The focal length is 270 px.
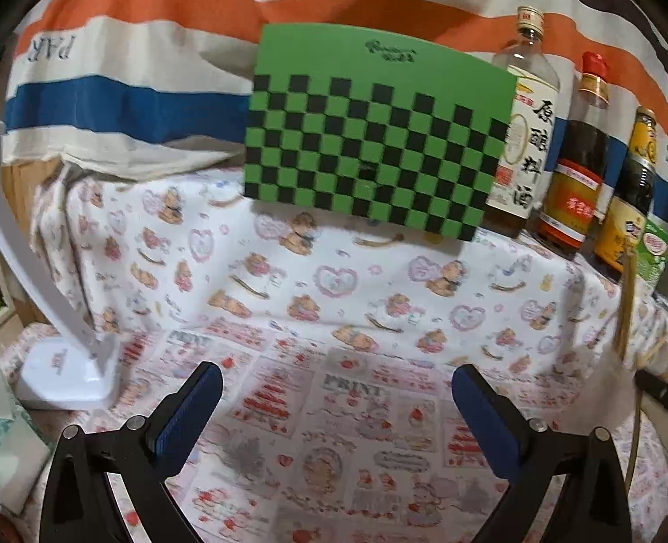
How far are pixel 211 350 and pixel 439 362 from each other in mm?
236

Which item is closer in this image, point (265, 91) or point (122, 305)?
point (265, 91)

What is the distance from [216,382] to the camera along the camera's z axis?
97 mm

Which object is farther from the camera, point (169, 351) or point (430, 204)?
point (169, 351)

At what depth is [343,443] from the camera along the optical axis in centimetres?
17.6

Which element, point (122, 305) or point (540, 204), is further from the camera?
point (122, 305)

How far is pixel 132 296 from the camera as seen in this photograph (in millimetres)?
288

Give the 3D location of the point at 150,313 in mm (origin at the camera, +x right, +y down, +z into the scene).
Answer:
(-236, 51, 292)

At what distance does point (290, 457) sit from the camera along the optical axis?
0.521ft

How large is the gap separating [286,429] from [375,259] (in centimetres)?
15.2

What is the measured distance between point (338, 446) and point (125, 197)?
1.026ft

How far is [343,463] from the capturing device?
0.527ft

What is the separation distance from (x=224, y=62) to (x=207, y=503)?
1.179 feet

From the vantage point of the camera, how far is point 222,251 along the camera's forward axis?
231 mm

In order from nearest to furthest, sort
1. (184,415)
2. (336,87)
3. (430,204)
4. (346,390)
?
(184,415) < (336,87) < (430,204) < (346,390)

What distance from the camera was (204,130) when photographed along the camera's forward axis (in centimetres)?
22.6

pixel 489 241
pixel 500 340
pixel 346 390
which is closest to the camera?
pixel 489 241

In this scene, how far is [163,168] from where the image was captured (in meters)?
0.22

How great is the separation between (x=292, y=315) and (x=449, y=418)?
178 millimetres

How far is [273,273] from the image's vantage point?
0.24m

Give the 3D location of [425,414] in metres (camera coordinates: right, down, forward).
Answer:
(0.082, 0.126, 0.209)

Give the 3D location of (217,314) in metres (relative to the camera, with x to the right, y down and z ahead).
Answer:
(-0.123, 0.044, 0.269)

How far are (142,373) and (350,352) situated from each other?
211mm
